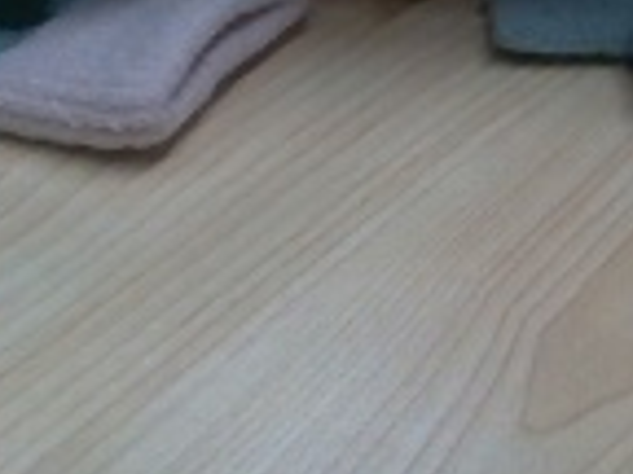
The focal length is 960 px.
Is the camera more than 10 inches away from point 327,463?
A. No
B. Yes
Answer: A. No
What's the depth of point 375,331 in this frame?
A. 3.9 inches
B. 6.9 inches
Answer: B. 6.9 inches
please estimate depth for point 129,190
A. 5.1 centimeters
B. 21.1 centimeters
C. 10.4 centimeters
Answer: B. 21.1 centimeters
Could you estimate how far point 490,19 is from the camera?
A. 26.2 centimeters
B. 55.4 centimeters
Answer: A. 26.2 centimeters
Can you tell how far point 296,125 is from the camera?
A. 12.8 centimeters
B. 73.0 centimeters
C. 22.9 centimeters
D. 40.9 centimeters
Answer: C. 22.9 centimeters
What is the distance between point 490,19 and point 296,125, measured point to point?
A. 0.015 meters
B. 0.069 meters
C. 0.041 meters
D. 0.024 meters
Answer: B. 0.069 meters
